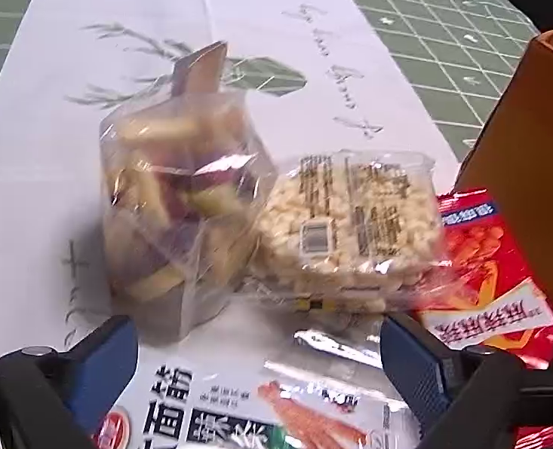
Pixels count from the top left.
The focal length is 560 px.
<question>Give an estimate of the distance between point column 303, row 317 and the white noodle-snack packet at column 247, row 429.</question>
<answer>Somewhere around 6.5 centimeters.</answer>
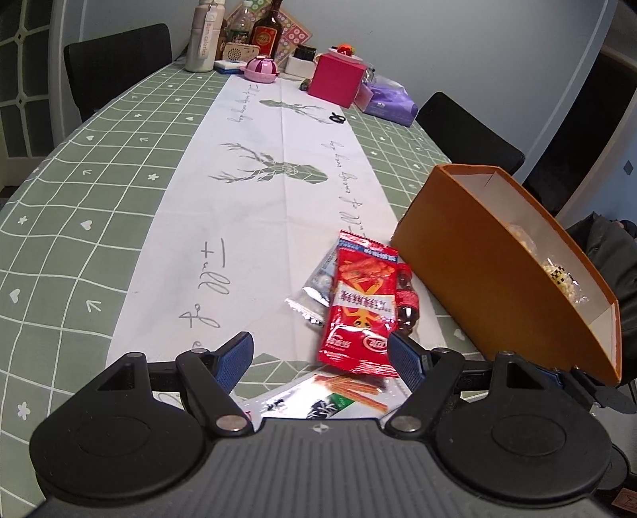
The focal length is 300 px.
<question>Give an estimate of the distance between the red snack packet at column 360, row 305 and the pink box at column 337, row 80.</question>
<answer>Somewhere around 64.5 centimeters.</answer>
